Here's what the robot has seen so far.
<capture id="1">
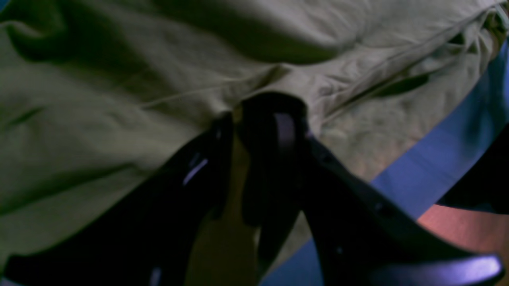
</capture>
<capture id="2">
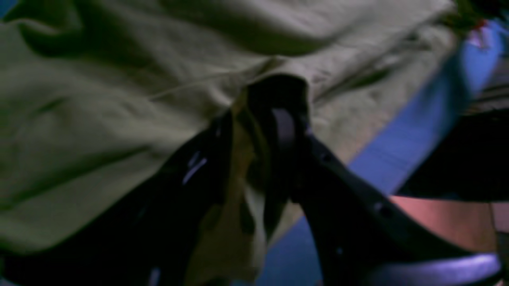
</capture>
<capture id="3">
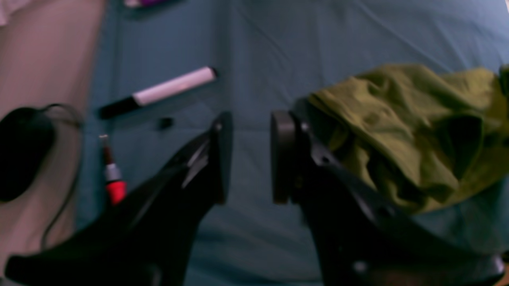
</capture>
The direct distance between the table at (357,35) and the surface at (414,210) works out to 269 millimetres.
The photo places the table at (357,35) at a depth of 342 millimetres.
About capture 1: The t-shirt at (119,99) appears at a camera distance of 119 millimetres.
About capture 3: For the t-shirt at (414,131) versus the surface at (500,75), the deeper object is the surface at (500,75).
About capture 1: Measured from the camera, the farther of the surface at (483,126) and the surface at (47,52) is the surface at (483,126).
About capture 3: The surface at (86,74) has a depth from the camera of 269 millimetres.
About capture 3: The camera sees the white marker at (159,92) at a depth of 265 millimetres.
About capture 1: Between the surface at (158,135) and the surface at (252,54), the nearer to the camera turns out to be the surface at (158,135).
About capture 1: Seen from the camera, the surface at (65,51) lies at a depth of 111 millimetres.
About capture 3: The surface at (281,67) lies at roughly 310 millimetres from the camera.
